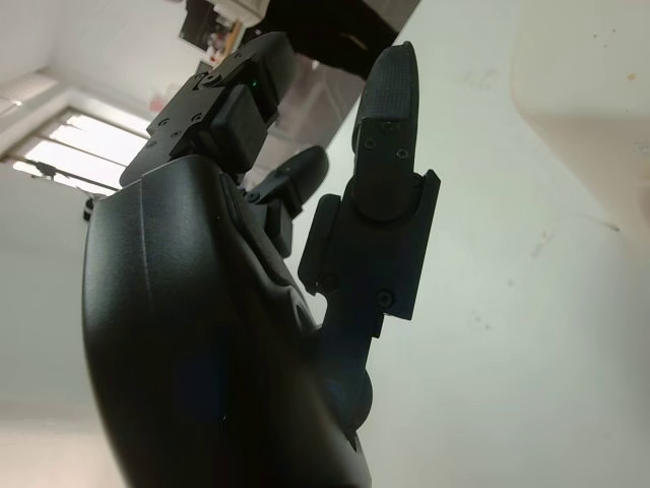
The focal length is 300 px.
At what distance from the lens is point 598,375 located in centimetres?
16.9

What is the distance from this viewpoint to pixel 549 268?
8.21 inches

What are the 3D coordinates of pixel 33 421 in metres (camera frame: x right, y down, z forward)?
(-1.147, 0.747, 1.173)

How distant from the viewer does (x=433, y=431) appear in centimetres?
23.8

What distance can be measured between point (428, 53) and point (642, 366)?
40.0cm

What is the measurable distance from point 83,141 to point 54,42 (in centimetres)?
104.0

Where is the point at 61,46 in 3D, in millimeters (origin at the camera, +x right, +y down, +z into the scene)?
(-2732, -2027, 3138)

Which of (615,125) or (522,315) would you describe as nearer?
(615,125)

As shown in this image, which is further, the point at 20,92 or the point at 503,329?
the point at 20,92

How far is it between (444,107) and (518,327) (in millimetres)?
249

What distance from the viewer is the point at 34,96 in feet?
10.305

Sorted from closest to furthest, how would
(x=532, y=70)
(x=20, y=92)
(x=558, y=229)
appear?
1. (x=532, y=70)
2. (x=558, y=229)
3. (x=20, y=92)

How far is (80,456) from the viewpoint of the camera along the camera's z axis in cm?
116.7

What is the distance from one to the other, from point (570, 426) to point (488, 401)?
49 mm

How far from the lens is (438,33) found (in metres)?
0.396

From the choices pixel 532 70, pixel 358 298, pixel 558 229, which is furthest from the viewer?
pixel 558 229

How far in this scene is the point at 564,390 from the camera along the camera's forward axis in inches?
7.09

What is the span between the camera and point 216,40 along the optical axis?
2.700 m

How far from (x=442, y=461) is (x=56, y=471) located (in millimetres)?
1568

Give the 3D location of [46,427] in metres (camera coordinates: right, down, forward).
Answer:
(-1.095, 0.773, 1.179)

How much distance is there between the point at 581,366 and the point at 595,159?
136 millimetres

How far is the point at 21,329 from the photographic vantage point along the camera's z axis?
1.405 m

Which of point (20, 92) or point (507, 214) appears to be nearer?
point (507, 214)
